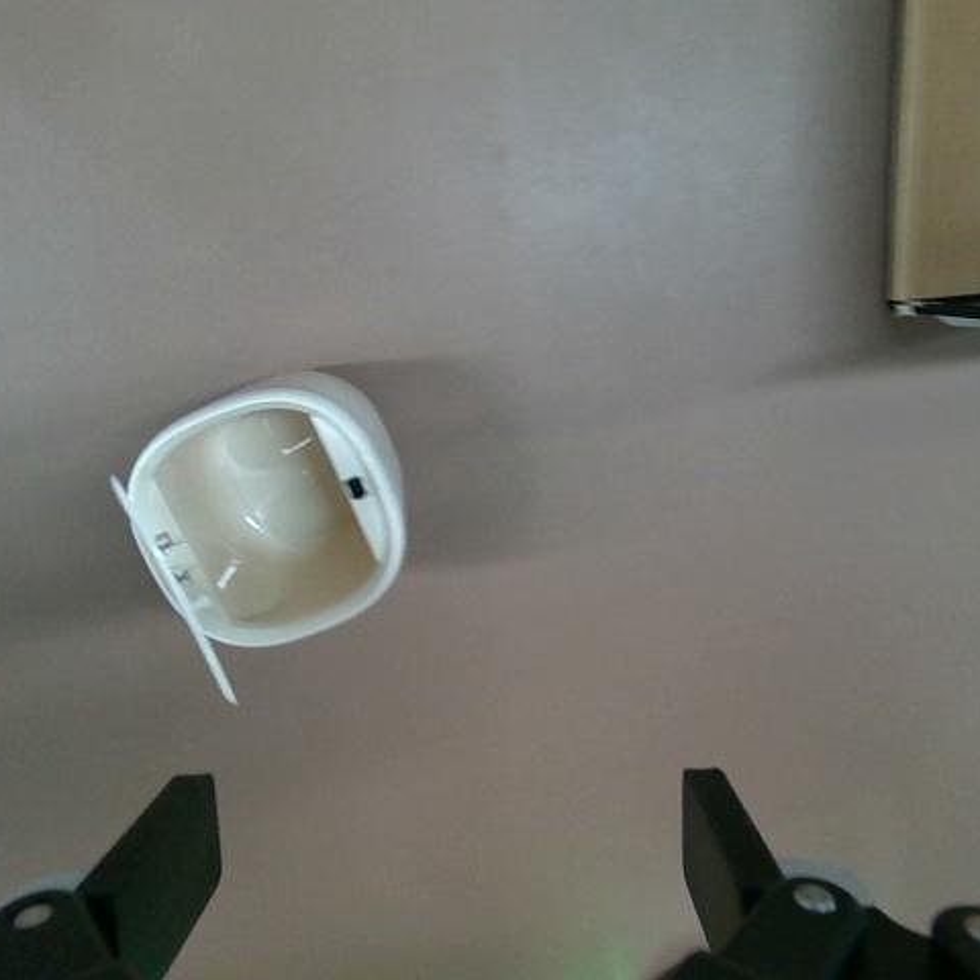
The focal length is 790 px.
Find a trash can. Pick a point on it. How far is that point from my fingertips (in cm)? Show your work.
Where the fingertips would meet: at (458, 761), depth ≈ 15.5 cm
Trash can: at (266, 533), depth ≈ 52.2 cm
Ahead = object depth - fingertip depth = 52.2 - 15.5 = 36.7 cm
Right of the fingertips ≈ -15.0 cm
Down from the fingertips ≈ -2.5 cm
Distance = sqrt(ahead^2 + right^2 + down^2) = sqrt(36.7^2 + (-15.0)^2 + (-2.5)^2) = 39.7 cm
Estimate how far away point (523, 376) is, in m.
0.53
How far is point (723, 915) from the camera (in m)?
0.11
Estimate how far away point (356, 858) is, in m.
0.63
